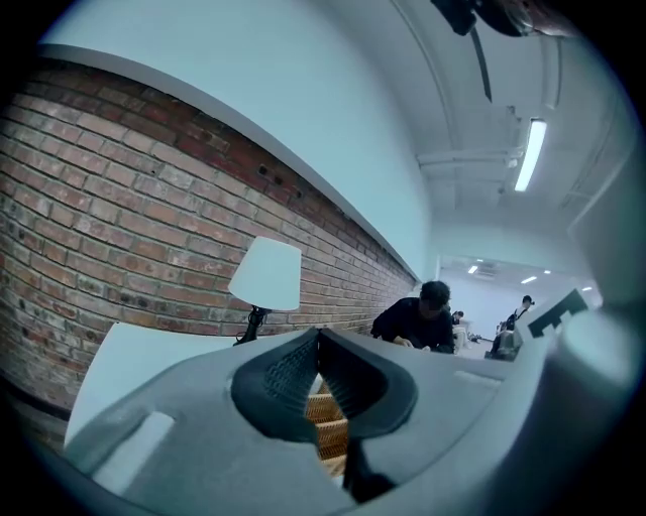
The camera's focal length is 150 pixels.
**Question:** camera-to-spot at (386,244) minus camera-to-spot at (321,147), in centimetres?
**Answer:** Just about 63.8 centimetres.

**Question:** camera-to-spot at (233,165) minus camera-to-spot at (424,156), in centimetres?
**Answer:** Just about -108.1 centimetres.

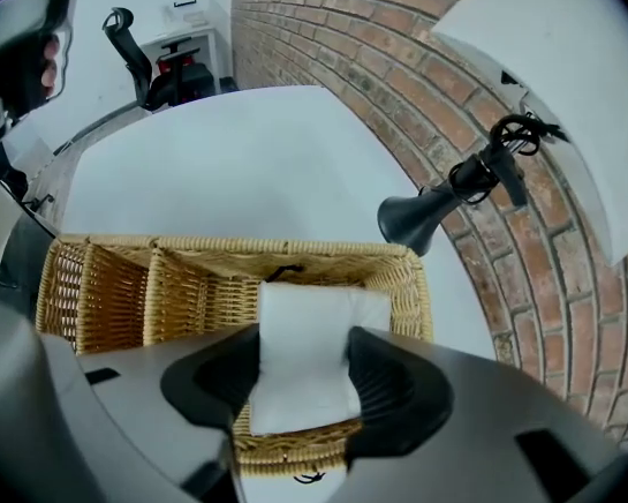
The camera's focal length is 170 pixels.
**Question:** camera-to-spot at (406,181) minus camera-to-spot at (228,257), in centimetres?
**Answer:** Just about 16.6 centimetres.

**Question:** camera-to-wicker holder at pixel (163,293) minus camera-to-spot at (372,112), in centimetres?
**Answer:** Just about -25.6 centimetres.

